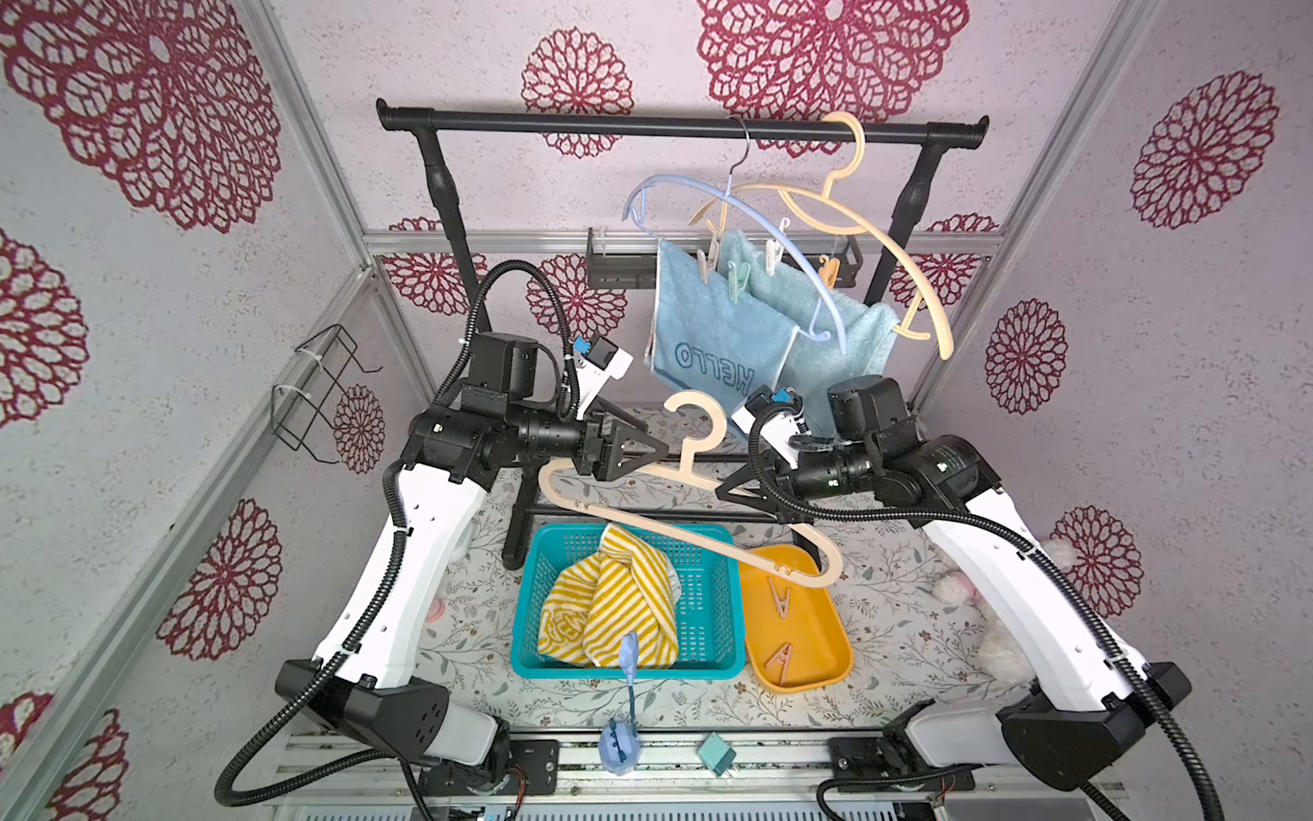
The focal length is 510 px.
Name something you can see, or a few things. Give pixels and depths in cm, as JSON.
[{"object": "peach pink clothespin", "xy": [781, 605], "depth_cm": 90.3}]
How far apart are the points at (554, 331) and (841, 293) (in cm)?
66.0
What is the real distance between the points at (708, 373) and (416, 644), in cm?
58.2
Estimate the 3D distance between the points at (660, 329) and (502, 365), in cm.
40.8
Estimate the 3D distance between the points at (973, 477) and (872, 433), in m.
0.094
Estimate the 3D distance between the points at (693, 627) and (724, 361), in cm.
46.1
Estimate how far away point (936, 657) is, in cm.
86.2
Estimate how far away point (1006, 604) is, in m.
0.439
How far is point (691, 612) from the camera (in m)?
0.915
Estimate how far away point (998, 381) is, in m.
1.011
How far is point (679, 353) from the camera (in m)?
0.855
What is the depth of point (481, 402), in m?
0.505
